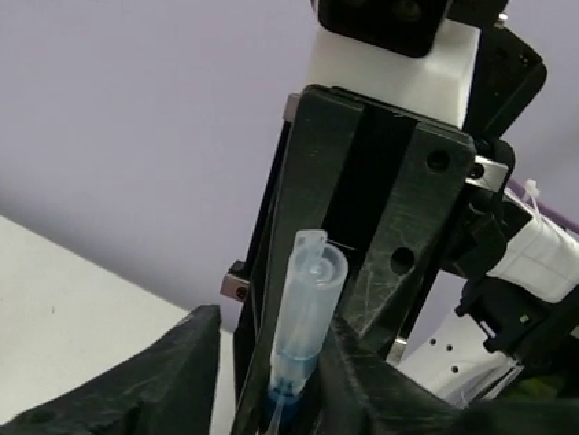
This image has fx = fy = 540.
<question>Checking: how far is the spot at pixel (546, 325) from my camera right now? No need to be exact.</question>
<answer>Its depth is about 48 cm.</answer>
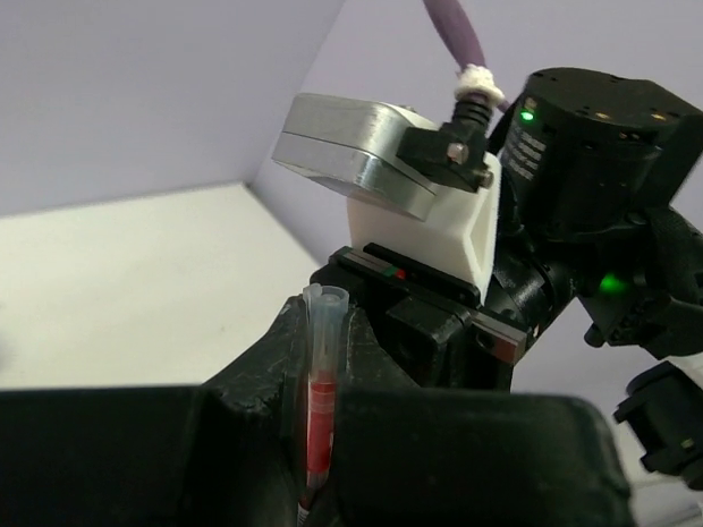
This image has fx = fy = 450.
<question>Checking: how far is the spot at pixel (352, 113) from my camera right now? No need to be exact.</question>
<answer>Its depth is about 12 cm.</answer>
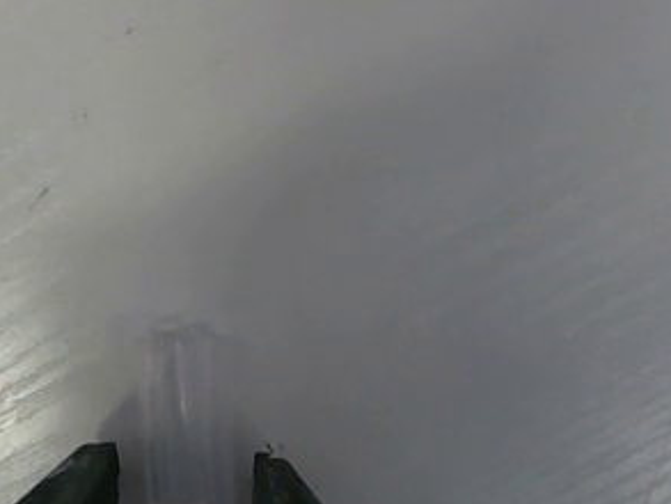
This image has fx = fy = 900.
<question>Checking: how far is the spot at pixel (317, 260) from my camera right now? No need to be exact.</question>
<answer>Its depth is about 15 cm.</answer>
